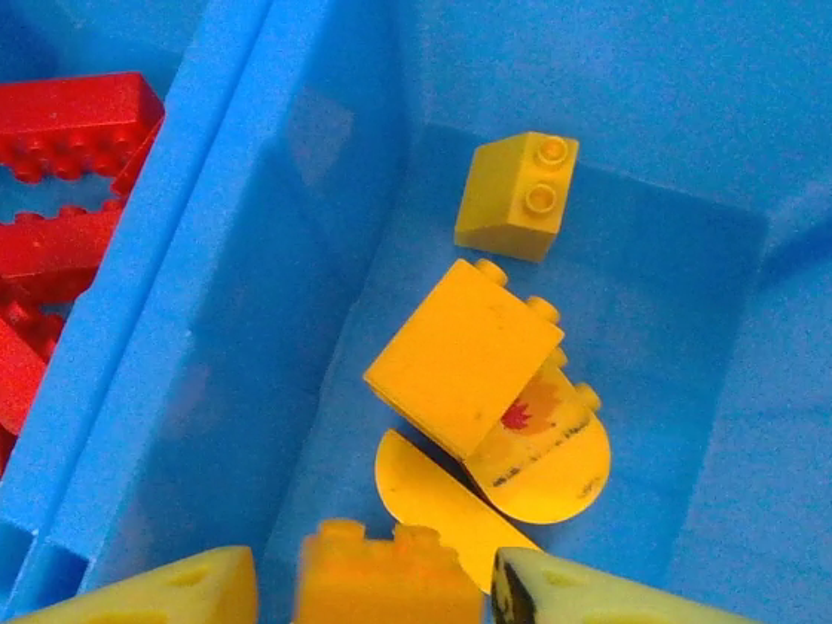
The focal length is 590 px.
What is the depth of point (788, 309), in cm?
17.6
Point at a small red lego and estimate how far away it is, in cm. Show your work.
Position in the image: (63, 127)
Edges: (59, 78), (68, 179)
Size in the image = sqrt((68 - 59)^2 + (179 - 78)^2) = 101 px
Physical size ≈ 3.5 cm
Depth = focal length * physical size / size in the image = 590 * 3.5 / 101 = 20.4 cm
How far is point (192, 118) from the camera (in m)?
0.105
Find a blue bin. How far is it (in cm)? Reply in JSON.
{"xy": [693, 274], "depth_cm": 19.7}
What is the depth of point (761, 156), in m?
0.163
